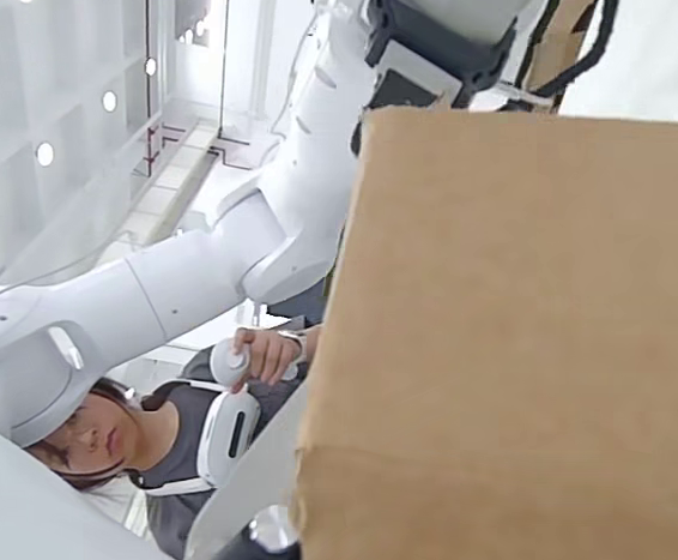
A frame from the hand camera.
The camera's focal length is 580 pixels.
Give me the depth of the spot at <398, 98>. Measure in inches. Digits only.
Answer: 7.8
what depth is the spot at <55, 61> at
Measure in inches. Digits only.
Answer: 232.9
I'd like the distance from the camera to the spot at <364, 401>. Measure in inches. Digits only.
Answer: 2.5
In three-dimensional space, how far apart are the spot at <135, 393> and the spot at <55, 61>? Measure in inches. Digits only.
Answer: 235.4
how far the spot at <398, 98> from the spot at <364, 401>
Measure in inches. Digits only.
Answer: 6.1
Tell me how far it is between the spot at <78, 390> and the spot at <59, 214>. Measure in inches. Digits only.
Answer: 254.4
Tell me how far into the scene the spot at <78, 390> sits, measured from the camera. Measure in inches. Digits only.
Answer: 20.7
